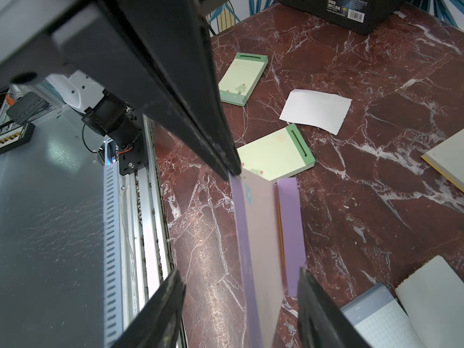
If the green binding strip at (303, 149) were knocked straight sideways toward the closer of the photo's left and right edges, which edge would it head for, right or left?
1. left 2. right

2

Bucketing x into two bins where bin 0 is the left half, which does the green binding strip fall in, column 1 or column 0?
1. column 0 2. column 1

2

